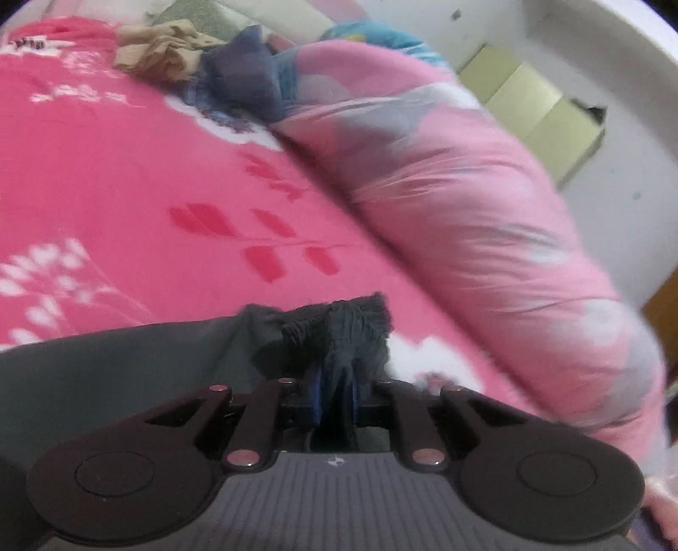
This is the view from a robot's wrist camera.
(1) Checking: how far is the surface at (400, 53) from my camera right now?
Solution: ~490 mm
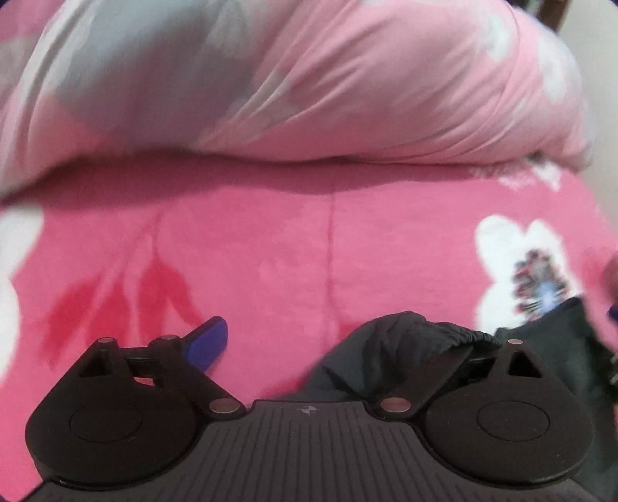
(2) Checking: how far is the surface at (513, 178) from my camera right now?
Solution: ~353 mm
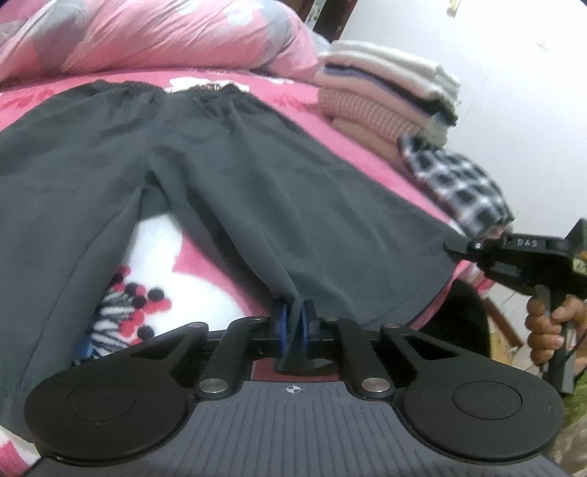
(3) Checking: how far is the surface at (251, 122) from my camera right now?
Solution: ~387 mm
